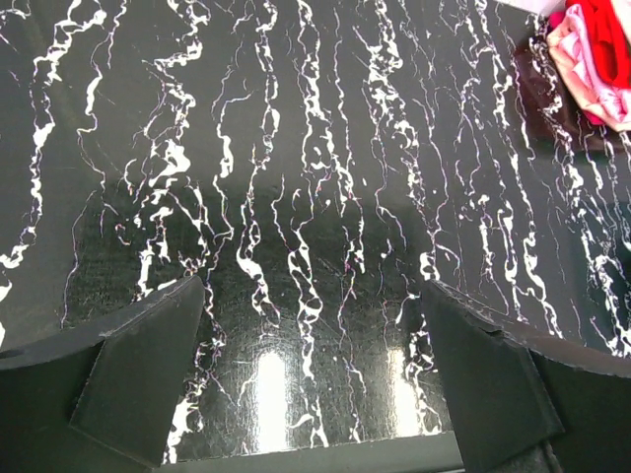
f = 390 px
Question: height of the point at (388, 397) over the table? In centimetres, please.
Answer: Its height is 0 cm.

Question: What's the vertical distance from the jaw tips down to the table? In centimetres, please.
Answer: The tips are 25 cm up.

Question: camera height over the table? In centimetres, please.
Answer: It's 39 cm up.

